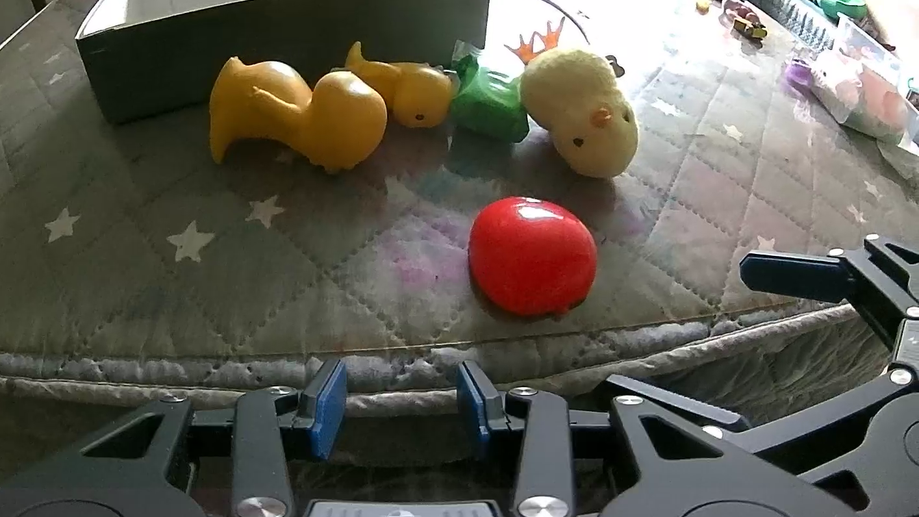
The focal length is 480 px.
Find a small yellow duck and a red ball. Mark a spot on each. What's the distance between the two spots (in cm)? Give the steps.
Small yellow duck: at (410, 90), depth ≈ 25.5 cm
Red ball: at (533, 256), depth ≈ 18.6 cm
Offset across the image ≈ 10.2 cm
Depth offset = 25.5 - 18.6 = 6.9 cm
Distance = √(offset across the image² + depth offset²) = √(10.2² + 6.9²) = 12.3 cm
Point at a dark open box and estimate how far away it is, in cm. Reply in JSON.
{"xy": [283, 12], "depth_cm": 26.5}
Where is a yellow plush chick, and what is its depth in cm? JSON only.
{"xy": [585, 110], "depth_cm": 22.4}
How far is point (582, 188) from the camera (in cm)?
24.9
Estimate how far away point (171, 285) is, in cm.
20.2
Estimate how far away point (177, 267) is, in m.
0.209
